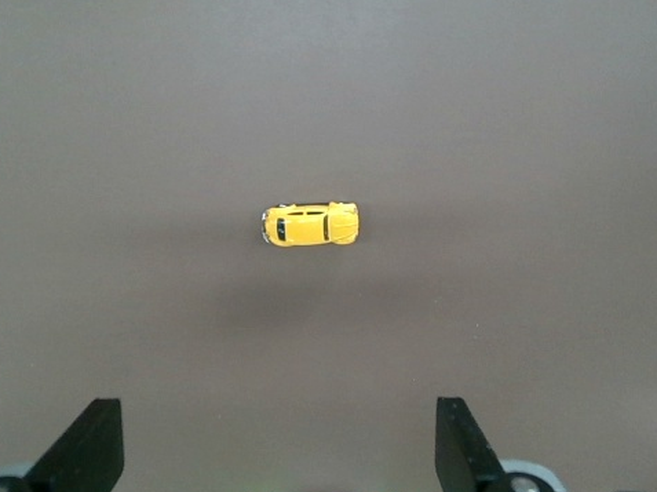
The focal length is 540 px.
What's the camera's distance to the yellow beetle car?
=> Around 23 inches.
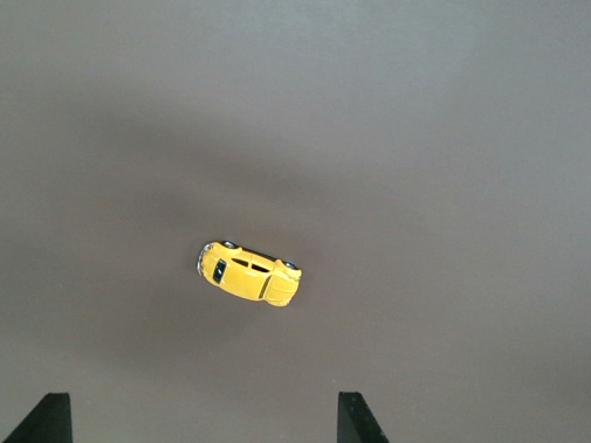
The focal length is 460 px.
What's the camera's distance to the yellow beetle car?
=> Around 18 inches.
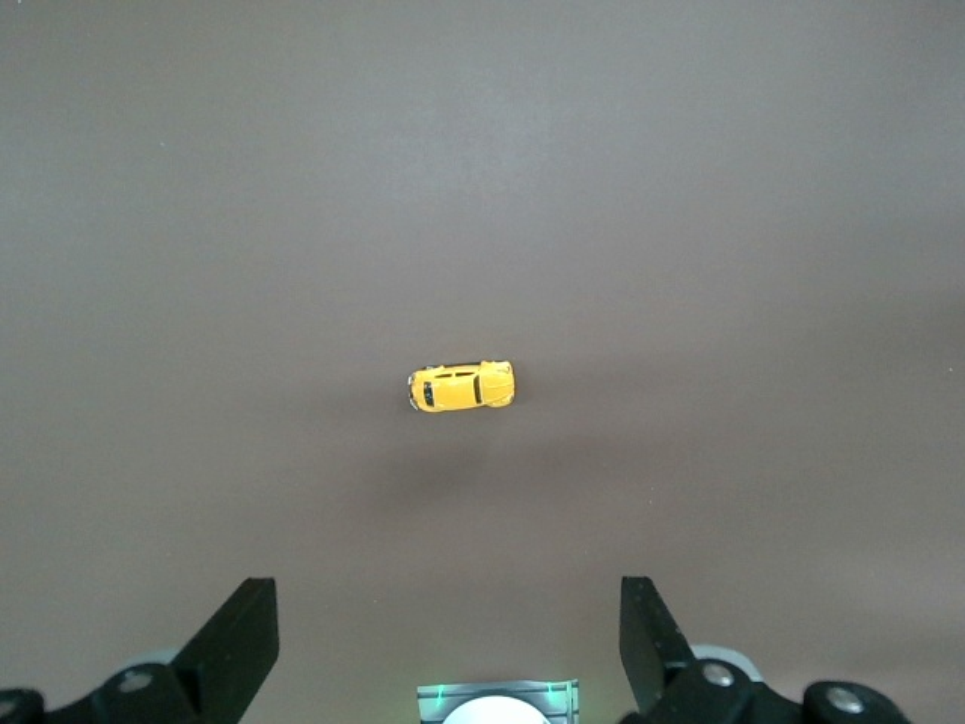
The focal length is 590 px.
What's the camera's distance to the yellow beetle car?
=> Around 23 inches.
